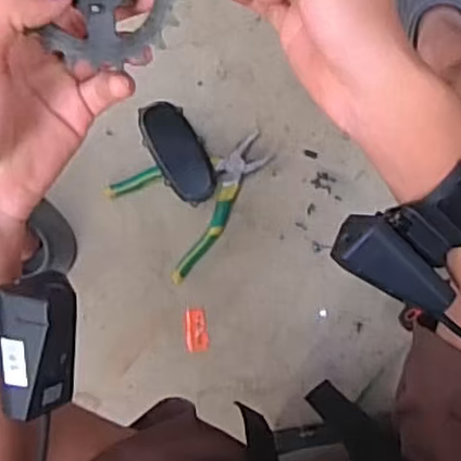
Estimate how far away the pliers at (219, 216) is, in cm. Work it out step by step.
Opposite edges: (258, 133), (175, 283)
Physical span across the view: about 20.1 cm
Apparent span = sqrt((258 - 175)^2 + (283 - 133)^2) = 171 px
Focal length: about 700 px
Depth = focal length * physical span / apparent span = 700 * 20.1 / 171 = 82.3 cm
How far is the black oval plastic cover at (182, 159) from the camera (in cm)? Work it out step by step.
Opposite edges: (152, 103), (206, 201)
Physical span across the view: about 13.0 cm
Apparent span = sqrt((206 - 152)^2 + (201 - 103)^2) = 112 px
Depth = focal length * physical span / apparent span = 700 * 13.0 / 112 = 81.2 cm
